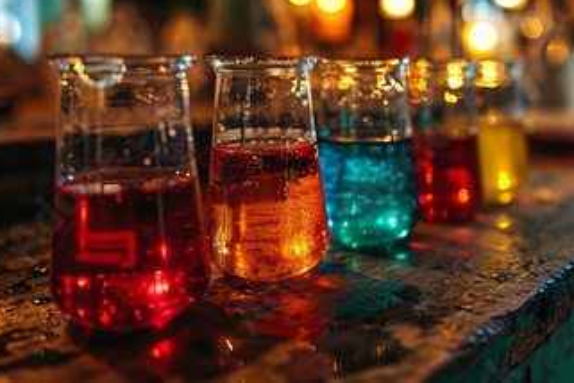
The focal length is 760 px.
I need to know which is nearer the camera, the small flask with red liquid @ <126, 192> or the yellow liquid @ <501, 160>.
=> The small flask with red liquid
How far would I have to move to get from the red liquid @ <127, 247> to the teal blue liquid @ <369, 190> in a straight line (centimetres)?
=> 13.0 centimetres
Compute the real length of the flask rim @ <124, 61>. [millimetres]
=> 56 millimetres
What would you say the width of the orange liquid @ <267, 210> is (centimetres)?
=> 4.9 centimetres
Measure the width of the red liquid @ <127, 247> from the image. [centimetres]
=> 6.3 centimetres
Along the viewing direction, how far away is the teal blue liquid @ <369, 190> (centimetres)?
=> 37.0 centimetres
